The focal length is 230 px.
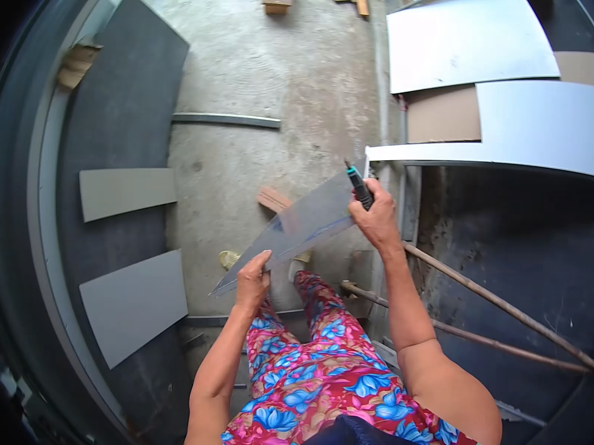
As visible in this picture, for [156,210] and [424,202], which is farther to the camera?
[424,202]

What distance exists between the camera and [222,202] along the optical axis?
1.06m

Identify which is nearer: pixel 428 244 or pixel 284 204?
pixel 284 204

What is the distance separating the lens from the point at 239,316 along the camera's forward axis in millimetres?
417

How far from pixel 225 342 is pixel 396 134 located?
107.0cm

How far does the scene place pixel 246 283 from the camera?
17.34 inches

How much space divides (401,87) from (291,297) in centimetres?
118.1

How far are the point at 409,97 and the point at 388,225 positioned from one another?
91.8cm

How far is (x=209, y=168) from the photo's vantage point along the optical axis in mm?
1028

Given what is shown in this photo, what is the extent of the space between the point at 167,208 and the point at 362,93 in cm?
114.7

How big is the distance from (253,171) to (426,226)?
1.12 metres

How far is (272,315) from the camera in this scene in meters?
0.69

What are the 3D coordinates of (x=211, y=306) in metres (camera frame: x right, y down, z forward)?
(-0.460, 0.439, 1.101)

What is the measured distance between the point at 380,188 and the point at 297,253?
19.3 centimetres

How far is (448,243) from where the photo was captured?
118.2 cm

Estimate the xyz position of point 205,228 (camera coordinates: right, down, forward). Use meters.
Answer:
(-0.455, 0.031, 1.081)

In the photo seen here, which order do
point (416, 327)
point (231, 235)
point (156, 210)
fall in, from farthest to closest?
1. point (231, 235)
2. point (156, 210)
3. point (416, 327)

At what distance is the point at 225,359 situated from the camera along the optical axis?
0.35m

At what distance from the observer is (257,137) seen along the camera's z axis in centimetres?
102.0

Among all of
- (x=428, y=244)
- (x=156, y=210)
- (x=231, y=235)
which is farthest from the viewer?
(x=428, y=244)

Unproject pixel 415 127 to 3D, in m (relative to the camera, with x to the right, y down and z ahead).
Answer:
(0.551, -0.452, 0.911)

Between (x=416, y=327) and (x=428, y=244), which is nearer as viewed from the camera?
(x=416, y=327)

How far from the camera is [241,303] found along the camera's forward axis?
435mm
